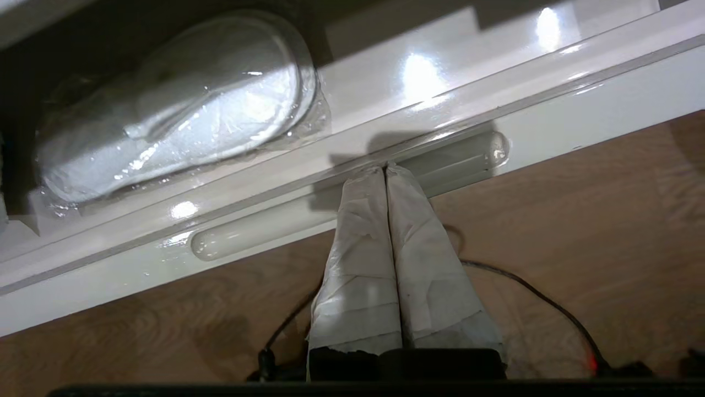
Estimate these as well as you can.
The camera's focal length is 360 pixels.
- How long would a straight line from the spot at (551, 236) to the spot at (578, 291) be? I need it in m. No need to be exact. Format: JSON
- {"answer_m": 0.13}
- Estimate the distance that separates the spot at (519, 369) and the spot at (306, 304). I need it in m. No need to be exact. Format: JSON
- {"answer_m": 0.48}
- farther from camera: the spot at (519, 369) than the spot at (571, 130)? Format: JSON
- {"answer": true}
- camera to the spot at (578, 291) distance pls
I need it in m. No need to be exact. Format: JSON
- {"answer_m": 0.71}
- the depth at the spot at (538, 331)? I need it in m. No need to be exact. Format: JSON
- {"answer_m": 0.74}
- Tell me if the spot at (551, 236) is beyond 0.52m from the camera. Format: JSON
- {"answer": true}
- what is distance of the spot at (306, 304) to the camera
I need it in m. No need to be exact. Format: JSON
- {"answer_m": 0.80}
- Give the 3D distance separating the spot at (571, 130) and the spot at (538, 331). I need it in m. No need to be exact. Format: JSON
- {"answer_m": 0.59}
